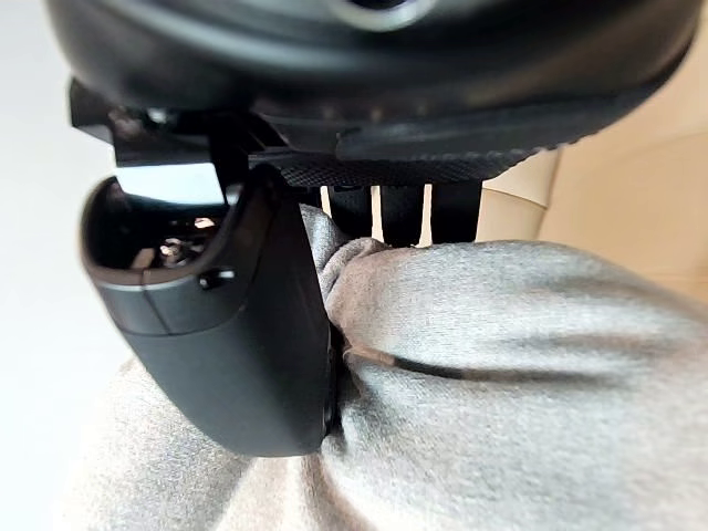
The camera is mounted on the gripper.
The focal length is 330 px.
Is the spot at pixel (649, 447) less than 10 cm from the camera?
Yep
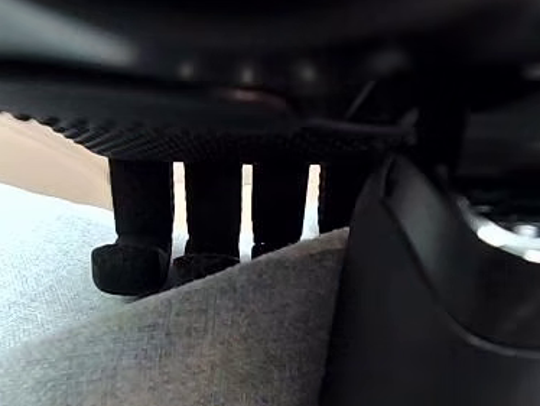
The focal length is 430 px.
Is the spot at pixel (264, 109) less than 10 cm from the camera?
Yep
